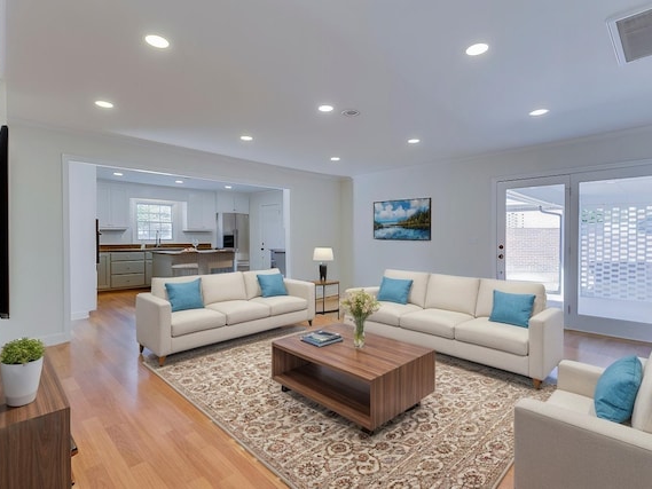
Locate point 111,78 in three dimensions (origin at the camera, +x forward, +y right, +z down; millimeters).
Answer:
(2618, -1628, -1261)

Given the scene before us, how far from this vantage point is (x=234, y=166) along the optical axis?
5550 mm

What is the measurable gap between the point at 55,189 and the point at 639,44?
536 cm

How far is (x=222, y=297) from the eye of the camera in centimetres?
431

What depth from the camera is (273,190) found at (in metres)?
9.30

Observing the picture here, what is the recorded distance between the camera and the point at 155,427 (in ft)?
7.68

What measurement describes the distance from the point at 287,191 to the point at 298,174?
0.39 metres

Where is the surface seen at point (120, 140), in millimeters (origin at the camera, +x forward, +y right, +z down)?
(4318, -2569, -1305)

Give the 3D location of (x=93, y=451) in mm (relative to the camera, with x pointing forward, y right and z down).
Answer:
(2077, -1403, 1251)

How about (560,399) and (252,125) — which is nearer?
(560,399)

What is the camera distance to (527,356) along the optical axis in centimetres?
295

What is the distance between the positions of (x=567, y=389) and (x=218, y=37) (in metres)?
2.96

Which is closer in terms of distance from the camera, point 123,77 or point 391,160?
point 123,77

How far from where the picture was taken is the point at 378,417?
2209mm

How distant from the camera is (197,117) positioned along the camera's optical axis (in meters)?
3.50

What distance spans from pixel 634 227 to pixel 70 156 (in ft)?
22.0

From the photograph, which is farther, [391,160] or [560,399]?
[391,160]

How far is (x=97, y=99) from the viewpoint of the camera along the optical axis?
3.03 metres

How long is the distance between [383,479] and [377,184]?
5480mm

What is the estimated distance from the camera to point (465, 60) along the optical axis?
237 cm

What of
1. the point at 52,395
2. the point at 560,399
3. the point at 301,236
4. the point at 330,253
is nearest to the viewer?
the point at 52,395

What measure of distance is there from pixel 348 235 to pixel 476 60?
16.8 ft

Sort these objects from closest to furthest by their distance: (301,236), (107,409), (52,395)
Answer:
1. (52,395)
2. (107,409)
3. (301,236)
